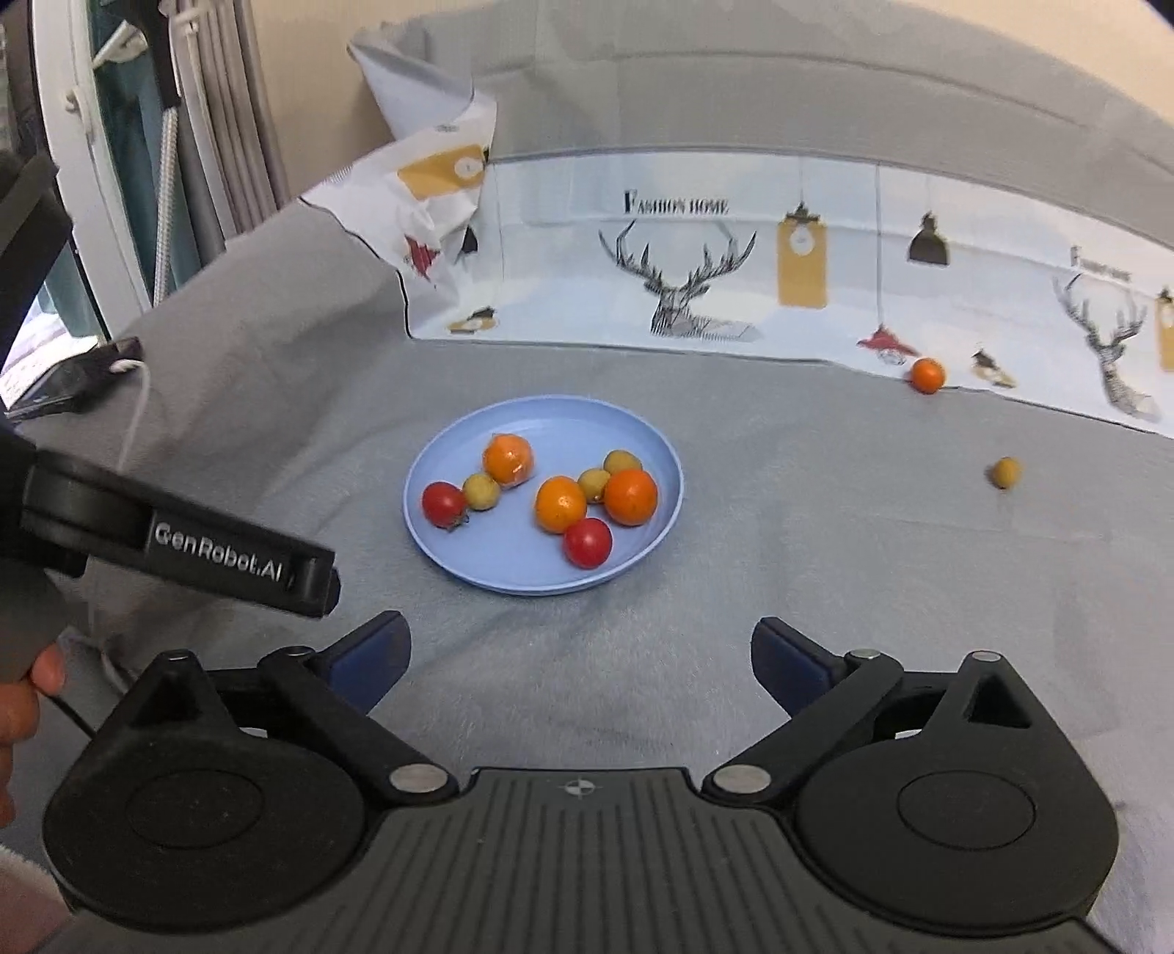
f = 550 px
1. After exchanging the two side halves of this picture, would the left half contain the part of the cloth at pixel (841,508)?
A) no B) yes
B
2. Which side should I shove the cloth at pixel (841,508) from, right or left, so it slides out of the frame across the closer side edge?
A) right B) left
B
